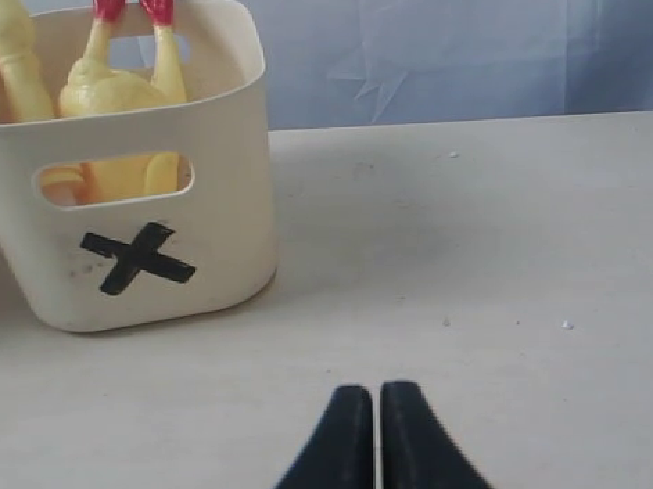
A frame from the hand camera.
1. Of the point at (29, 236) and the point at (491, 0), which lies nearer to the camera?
The point at (29, 236)
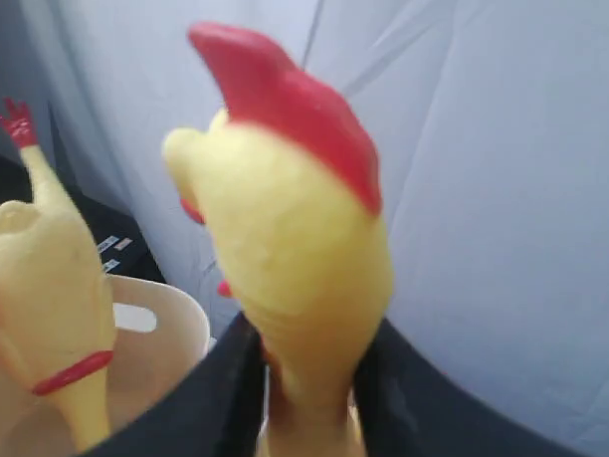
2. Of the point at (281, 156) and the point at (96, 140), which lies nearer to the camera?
The point at (281, 156)
